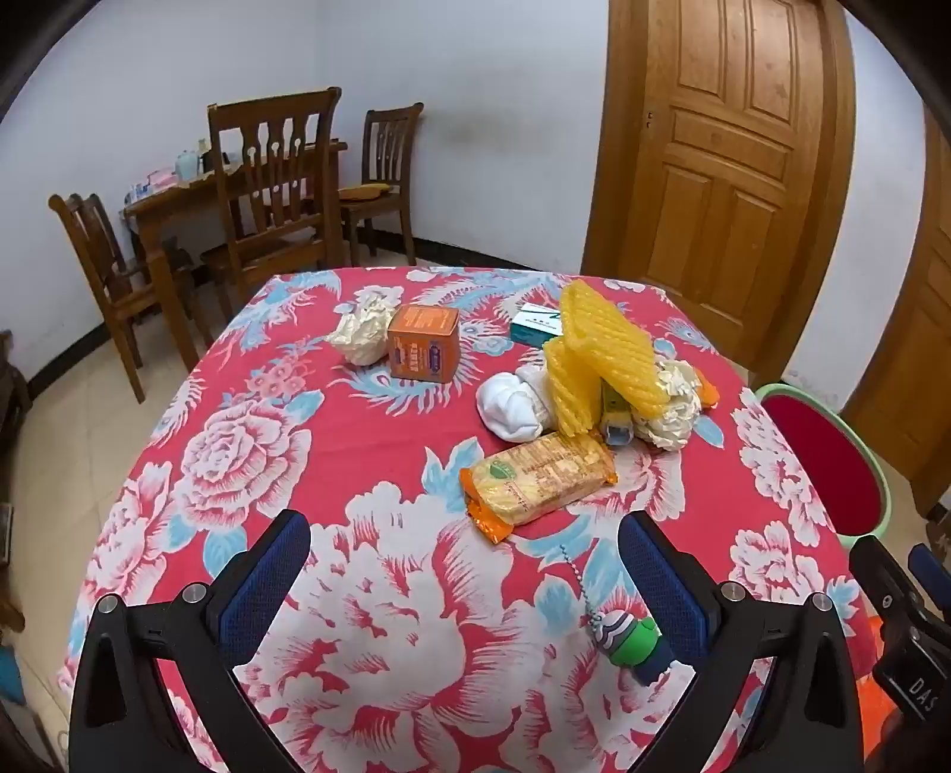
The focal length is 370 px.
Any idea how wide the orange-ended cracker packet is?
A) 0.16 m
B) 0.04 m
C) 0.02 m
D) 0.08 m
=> B
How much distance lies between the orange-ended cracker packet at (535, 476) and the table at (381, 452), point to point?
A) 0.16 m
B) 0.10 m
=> B
